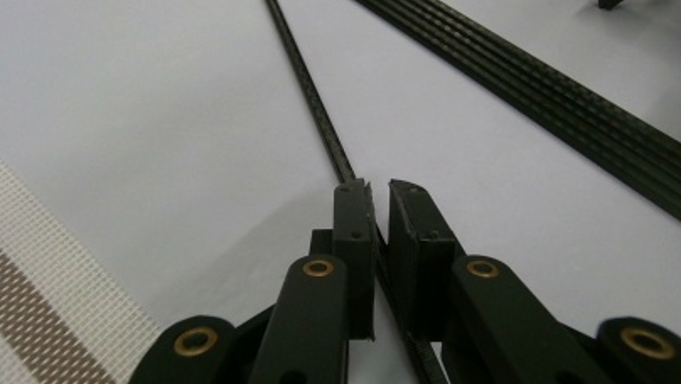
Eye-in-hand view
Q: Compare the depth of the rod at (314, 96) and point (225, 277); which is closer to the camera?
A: I'd say point (225, 277).
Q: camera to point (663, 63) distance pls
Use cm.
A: Maybe 16.1 cm.
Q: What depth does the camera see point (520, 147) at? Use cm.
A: Around 13.4 cm.
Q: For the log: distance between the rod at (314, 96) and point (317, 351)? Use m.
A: roughly 0.101 m
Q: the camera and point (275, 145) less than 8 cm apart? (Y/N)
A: N
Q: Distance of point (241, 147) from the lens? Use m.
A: 0.123 m or so.
